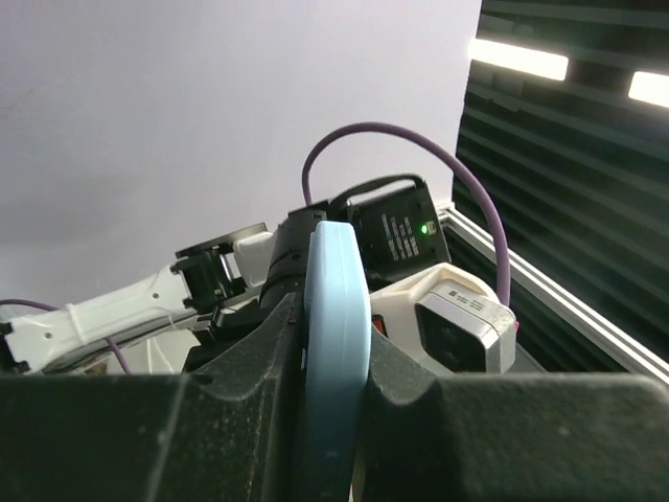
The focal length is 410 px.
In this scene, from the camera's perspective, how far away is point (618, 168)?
5.886 feet

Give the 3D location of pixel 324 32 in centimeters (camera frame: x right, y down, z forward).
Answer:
(-0.4, -35.0, 64.2)

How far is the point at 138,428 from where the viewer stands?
32mm

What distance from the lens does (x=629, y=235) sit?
1841 millimetres

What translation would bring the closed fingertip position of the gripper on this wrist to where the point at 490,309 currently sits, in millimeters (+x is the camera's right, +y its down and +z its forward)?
(76, 7, 35)

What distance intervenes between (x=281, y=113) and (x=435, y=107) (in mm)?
309

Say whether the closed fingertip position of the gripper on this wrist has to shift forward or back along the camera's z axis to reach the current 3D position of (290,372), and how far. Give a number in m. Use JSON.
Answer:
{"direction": "back", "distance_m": 0.064}

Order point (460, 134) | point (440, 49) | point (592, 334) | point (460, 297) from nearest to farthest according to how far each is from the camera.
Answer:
1. point (460, 297)
2. point (592, 334)
3. point (440, 49)
4. point (460, 134)

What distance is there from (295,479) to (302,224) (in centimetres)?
21.0

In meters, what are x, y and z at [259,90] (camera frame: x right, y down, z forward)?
(-0.109, -0.266, 0.662)

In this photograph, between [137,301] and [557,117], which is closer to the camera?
[137,301]

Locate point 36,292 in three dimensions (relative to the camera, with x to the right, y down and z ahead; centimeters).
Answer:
(-53.4, 6.9, 74.3)

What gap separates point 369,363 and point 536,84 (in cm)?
240.9

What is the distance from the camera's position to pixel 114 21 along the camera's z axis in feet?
1.79

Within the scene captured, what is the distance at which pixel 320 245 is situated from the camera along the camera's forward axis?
0.366 feet

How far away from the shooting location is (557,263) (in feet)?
7.66

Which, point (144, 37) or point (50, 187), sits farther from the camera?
point (50, 187)

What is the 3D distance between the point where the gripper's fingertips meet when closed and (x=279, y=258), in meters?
0.12

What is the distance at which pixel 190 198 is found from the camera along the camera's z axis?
0.73 metres

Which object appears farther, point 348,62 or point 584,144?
point 584,144

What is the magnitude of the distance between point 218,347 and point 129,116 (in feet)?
1.79

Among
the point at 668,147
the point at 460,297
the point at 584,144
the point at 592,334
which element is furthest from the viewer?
the point at 584,144

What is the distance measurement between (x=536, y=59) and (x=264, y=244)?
1973 mm

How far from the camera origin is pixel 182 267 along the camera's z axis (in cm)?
50.8

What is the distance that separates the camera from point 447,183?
3.100 ft

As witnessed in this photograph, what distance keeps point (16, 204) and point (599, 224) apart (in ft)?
7.40

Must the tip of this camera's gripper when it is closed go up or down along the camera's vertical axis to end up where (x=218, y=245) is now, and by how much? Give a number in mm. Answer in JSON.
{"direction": "up", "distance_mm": 30}
